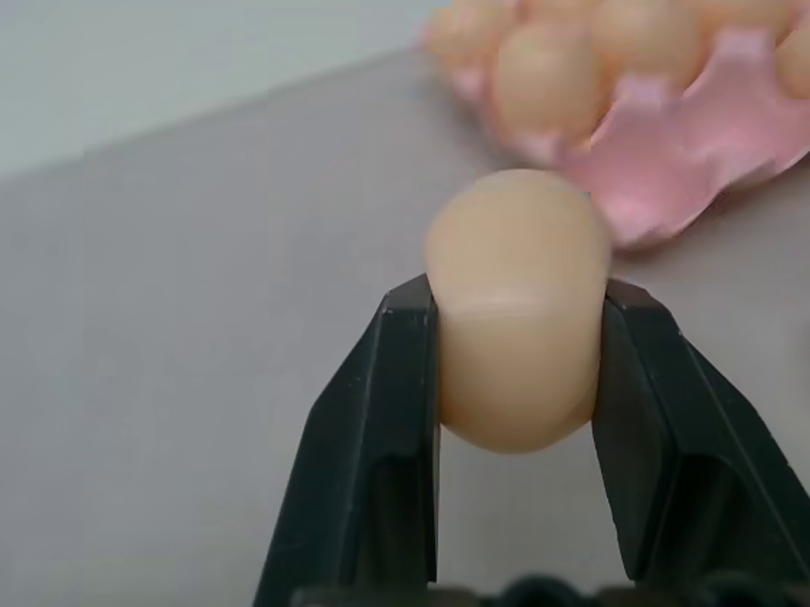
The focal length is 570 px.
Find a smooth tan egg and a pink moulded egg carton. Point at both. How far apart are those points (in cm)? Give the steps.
Smooth tan egg: at (518, 247), depth: about 8.7 cm
Pink moulded egg carton: at (665, 152), depth: about 19.0 cm
Offset in the image plane: about 7.0 cm
Depth offset = 19.0 - 8.7 = 10.3 cm
Straight-line distance = sqrt(offset in the image plane^2 + depth offset^2) = sqrt(7.0^2 + 10.3^2) = 12.5 cm
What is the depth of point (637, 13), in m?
0.198
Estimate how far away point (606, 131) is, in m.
0.193
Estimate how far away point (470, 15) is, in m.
0.213
